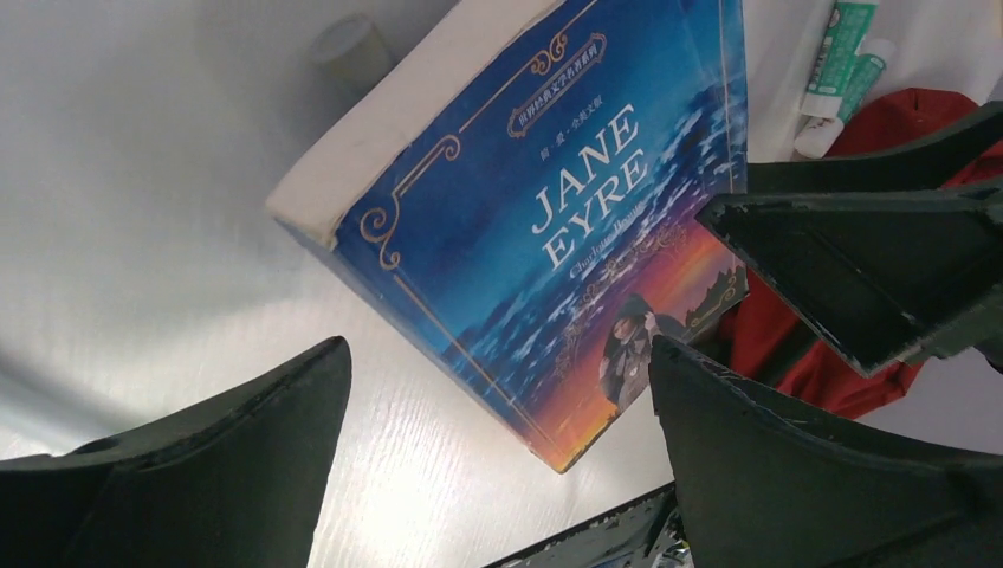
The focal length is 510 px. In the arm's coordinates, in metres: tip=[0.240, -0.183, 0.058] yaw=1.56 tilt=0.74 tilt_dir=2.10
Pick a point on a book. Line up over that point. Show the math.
Book: pixel (532, 237)
Going straight down, the gripper lands at: (479, 331)
Error right in the image ≈ 0.021 m
Error up in the image ≈ 0.025 m
Image right, in the arm's axes = (cos(yaw), sin(yaw)) = (cos(1.56), sin(1.56)) = (0.011, 1.000)
Image up, in the arm's axes = (-sin(yaw), cos(yaw)) = (-1.000, 0.011)
Move = error right × image right + error up × image up = 0.021 × (0.011, 1.000) + 0.025 × (-1.000, 0.011) = (-0.025, 0.021) m
New position = tip + move = (0.240, -0.183) + (-0.025, 0.021) = (0.215, -0.162) m
Distance to move = √((-0.025)² + 0.021²) = 0.033 m
Already lined up (within 0.02 m)? 0.033 ≥ 0.02, so no
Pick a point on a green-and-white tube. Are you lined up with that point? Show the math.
Green-and-white tube: pixel (846, 53)
Going straight down, the gripper lands at: (479, 331)
Error right in the image ≈ 0.266 m
Error up in the image ≈ 0.060 m
Image right, in the arm's axes = (cos(yaw), sin(yaw)) = (cos(1.56), sin(1.56)) = (0.011, 1.000)
Image up, in the arm's axes = (-sin(yaw), cos(yaw)) = (-1.000, 0.011)
Move = error right × image right + error up × image up = 0.266 × (0.011, 1.000) + 0.060 × (-1.000, 0.011) = (-0.057, 0.267) m
New position = tip + move = (0.240, -0.183) + (-0.057, 0.267) = (0.183, 0.084) m
Distance to move = √((-0.057)² + 0.267²) = 0.273 m
Lined up (within 0.02 m)? 0.273 ≥ 0.02, so no
